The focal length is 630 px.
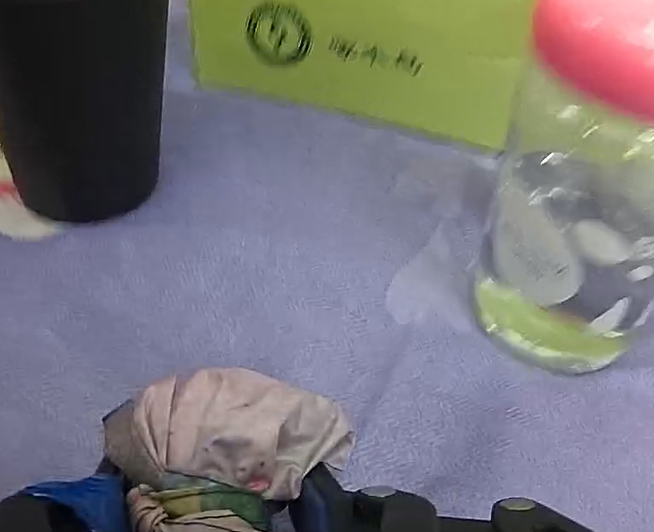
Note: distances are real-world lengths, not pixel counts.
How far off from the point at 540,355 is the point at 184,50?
282 millimetres

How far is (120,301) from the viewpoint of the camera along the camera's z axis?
21.9cm

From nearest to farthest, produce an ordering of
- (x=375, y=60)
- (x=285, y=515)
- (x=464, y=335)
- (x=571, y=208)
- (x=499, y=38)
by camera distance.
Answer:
1. (x=285, y=515)
2. (x=571, y=208)
3. (x=464, y=335)
4. (x=499, y=38)
5. (x=375, y=60)

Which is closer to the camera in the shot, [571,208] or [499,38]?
[571,208]

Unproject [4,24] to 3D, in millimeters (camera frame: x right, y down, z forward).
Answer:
(-103, -83, 183)

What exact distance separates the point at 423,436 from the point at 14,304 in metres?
0.15

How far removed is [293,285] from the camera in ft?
0.78

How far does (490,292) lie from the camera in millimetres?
226

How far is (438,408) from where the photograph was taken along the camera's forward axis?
200 millimetres

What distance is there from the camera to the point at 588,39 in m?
0.15

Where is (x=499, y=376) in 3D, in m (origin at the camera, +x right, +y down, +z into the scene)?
(0.060, 0.037, 0.215)

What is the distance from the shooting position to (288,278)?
23.9 cm

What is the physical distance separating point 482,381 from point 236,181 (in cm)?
14.0

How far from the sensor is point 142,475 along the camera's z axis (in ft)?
0.38

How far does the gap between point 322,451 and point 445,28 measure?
0.734ft

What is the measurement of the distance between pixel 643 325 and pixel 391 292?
0.10m

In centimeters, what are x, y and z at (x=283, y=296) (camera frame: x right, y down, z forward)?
(-1.6, 1.1, 23.1)

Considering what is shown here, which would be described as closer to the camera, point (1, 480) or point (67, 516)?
point (67, 516)

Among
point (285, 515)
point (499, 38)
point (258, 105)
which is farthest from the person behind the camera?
point (258, 105)

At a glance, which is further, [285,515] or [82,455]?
[82,455]

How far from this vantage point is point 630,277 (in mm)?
189

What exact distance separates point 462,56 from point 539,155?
0.411 ft

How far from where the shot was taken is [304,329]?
22.0cm
